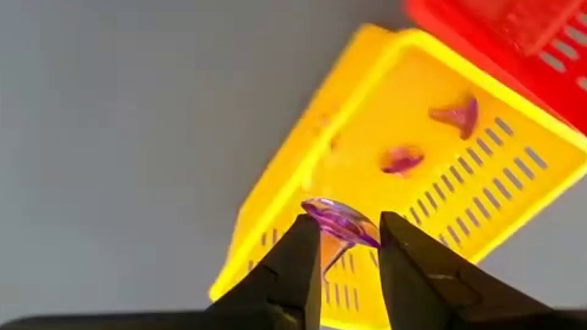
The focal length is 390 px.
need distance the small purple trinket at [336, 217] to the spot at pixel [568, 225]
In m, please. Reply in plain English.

About 0.257 meters.

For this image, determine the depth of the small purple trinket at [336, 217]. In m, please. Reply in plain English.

About 0.107 meters.

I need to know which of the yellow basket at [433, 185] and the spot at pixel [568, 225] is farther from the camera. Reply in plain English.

The spot at pixel [568, 225] is further.

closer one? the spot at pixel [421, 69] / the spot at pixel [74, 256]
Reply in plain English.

The spot at pixel [421, 69] is closer to the camera.

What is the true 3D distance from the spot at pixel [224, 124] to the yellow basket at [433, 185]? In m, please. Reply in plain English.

I get 0.123 meters.

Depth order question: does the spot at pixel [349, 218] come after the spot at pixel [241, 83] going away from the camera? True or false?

false

